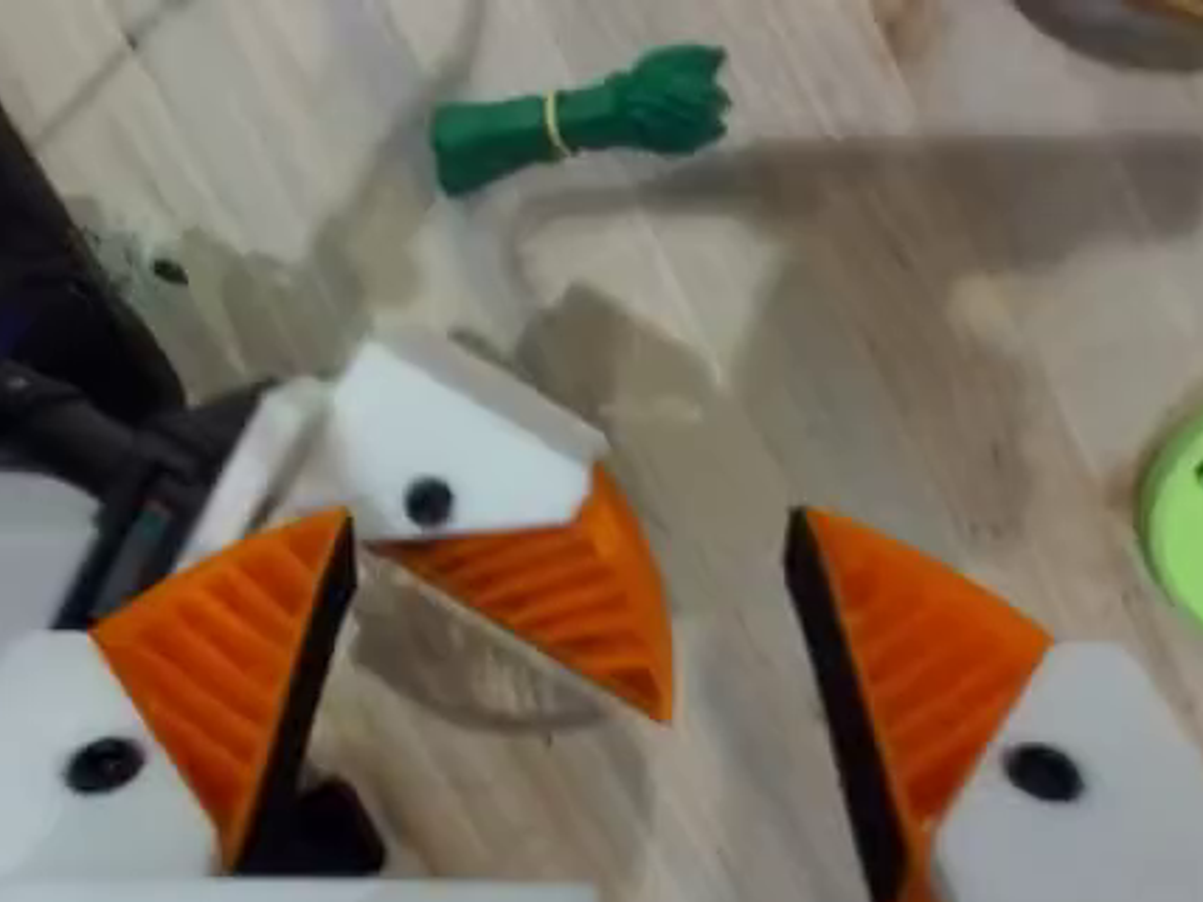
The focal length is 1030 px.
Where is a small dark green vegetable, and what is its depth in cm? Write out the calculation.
Location: (580, 116)
Edge pixels: (430, 146), (726, 90)
Size in pixels = sqrt((726 - 430)^2 + (146 - 90)^2) = 301 px
Actual size ≈ 9.6 cm
Depth = focal length * actual size / size in pixels = 1030 * 9.6 / 301 = 32.9 cm
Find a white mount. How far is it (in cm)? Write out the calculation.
Location: (451, 451)
Edge pixels: (331, 394), (560, 525)
Size in pixels = sqrt((560 - 331)^2 + (525 - 394)^2) = 264 px
Actual size ≈ 5.0 cm
Depth = focal length * actual size / size in pixels = 1030 * 5.0 / 264 = 19.5 cm
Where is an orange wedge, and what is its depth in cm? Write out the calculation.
Location: (538, 591)
Edge pixels: (519, 638), (615, 479)
Size in pixels = sqrt((615 - 519)^2 + (638 - 479)^2) = 186 px
Actual size ≈ 4.0 cm
Depth = focal length * actual size / size in pixels = 1030 * 4.0 / 186 = 22.2 cm
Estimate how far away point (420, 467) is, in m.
0.196
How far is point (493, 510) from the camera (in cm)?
19.8
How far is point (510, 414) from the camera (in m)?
0.196
